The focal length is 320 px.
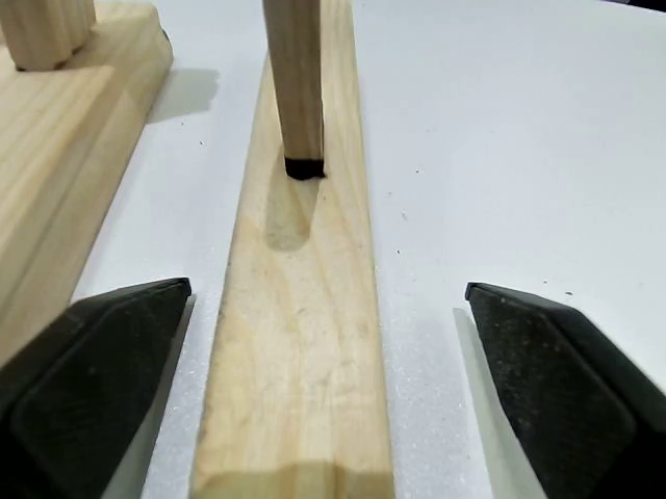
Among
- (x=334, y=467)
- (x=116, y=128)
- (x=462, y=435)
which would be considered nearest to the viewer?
(x=334, y=467)

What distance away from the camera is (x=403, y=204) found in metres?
0.12

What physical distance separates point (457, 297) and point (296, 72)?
81 millimetres

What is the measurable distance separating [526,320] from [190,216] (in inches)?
4.41

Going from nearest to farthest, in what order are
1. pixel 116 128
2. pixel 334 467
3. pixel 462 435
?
pixel 334 467
pixel 462 435
pixel 116 128

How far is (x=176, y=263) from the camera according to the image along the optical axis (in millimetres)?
108

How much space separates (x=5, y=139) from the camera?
97 millimetres

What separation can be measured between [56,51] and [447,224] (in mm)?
168

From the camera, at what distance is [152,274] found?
10.6 cm

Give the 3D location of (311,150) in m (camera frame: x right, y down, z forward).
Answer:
(-0.006, -0.035, 0.094)

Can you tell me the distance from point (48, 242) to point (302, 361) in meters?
0.09

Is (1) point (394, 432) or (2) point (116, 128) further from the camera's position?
(2) point (116, 128)

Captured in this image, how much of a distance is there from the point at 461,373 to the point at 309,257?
0.06 m

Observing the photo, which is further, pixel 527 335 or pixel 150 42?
pixel 150 42

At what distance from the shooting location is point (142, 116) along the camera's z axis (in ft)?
0.47

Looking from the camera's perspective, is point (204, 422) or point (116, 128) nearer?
point (204, 422)

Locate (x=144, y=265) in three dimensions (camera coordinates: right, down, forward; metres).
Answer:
(-0.063, -0.001, 0.107)

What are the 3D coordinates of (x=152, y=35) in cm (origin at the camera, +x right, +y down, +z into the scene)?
(-8.9, -11.5, 15.6)

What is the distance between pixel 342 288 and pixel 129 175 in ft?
0.35

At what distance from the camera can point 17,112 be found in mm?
108

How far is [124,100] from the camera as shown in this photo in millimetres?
132

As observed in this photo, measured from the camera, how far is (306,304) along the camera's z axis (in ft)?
0.27

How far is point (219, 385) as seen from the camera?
7.3 centimetres
